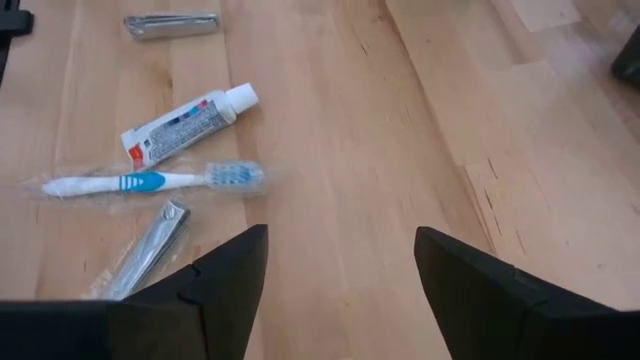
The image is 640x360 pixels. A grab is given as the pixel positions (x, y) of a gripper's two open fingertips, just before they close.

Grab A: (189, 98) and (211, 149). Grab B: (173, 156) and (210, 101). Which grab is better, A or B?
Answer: A

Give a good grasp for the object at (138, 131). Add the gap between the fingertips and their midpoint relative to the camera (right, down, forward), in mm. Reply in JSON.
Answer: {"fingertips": [[188, 99], [200, 157]], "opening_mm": 52, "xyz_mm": [-88, -39, 232]}

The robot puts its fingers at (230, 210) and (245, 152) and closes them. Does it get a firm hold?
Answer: Yes

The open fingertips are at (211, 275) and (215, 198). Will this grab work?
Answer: No

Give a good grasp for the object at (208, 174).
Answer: [[235, 208], [241, 154]]

